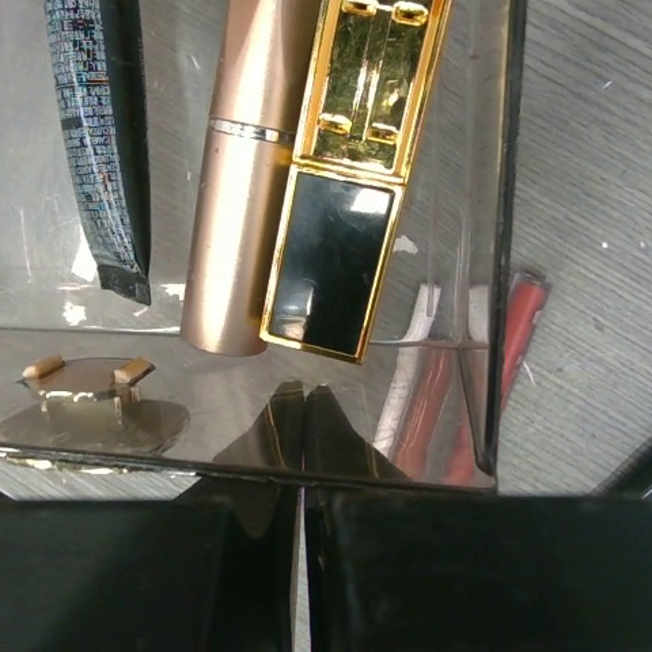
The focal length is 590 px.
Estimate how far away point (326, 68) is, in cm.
10.8
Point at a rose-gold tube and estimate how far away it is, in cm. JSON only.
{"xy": [270, 26], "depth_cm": 11.0}
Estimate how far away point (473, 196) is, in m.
0.201
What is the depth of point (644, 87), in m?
0.185
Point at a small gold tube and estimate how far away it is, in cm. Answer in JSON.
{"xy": [378, 40], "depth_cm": 10.5}
